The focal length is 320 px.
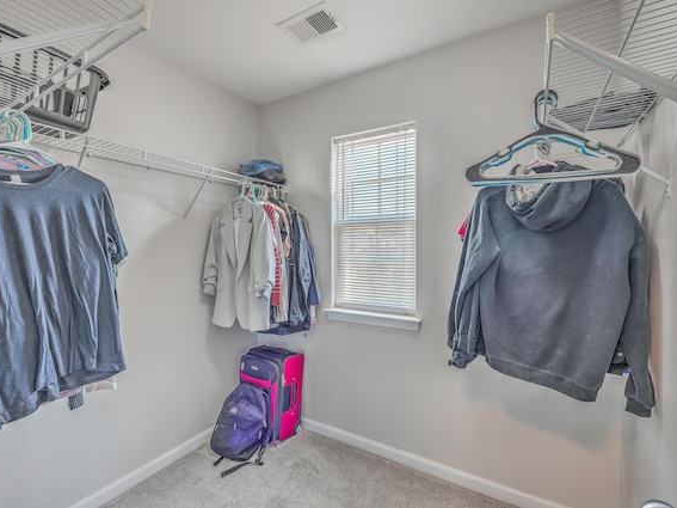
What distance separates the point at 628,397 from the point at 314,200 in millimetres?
1992

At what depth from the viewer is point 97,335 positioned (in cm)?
128

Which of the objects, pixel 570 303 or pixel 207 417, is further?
pixel 207 417

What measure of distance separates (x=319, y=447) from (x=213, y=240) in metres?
1.62

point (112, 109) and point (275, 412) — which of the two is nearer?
point (112, 109)

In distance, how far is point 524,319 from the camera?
118cm

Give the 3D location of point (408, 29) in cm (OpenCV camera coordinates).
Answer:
(39, -124, 174)

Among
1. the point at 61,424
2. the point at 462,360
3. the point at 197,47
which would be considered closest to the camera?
the point at 462,360

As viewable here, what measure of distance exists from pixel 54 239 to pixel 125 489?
1530 millimetres

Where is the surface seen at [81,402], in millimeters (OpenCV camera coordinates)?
(-1026, 593, 1297)

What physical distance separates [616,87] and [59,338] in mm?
2370

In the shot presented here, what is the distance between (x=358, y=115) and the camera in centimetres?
219

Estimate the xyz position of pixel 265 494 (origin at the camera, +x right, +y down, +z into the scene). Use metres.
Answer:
(-0.40, 1.33, 1.77)

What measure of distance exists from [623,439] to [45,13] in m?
3.28

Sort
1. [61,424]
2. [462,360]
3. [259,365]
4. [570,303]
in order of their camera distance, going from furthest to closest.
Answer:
1. [259,365]
2. [61,424]
3. [462,360]
4. [570,303]

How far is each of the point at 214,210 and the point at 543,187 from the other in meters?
2.07

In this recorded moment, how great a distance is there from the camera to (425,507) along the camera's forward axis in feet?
5.47

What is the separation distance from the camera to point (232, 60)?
80.9 inches

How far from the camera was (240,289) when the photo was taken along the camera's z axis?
6.97 feet

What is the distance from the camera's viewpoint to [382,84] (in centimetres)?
210

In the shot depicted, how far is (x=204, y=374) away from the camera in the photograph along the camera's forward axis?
2.29 m

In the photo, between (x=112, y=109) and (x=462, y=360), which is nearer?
(x=462, y=360)

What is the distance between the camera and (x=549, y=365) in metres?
1.13
